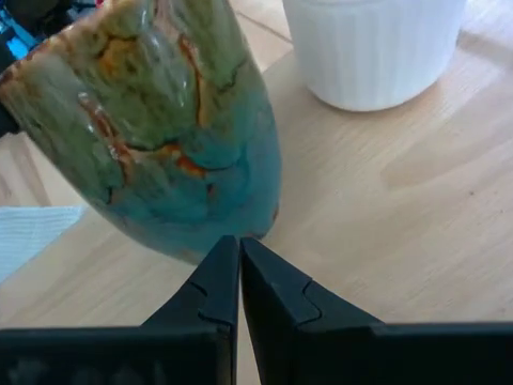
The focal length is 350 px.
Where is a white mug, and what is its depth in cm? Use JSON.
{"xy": [372, 44], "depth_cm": 15.9}
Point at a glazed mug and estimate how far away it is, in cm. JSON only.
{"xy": [135, 95], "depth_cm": 11.0}
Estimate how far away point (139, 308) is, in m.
0.208
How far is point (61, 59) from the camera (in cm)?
10.4
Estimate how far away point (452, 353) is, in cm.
3.7
